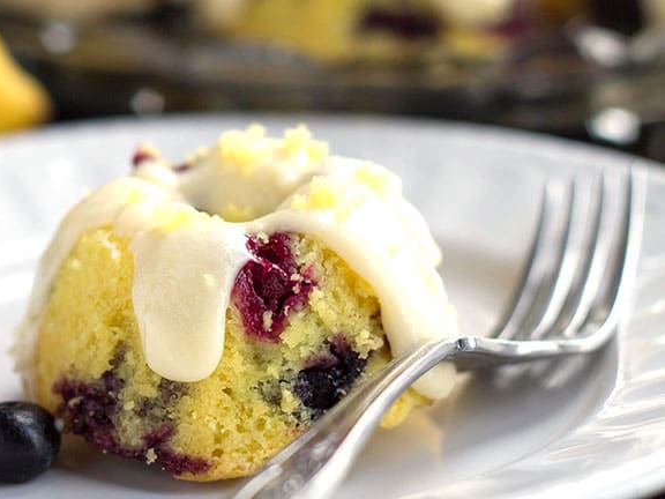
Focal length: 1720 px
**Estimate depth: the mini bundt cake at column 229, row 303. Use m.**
0.26

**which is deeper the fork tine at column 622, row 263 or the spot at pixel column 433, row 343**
fork tine at column 622, row 263

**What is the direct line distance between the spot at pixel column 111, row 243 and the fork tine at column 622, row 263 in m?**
0.09

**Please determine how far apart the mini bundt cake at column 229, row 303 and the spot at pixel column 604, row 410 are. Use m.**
0.06

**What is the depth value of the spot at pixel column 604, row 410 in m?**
0.27

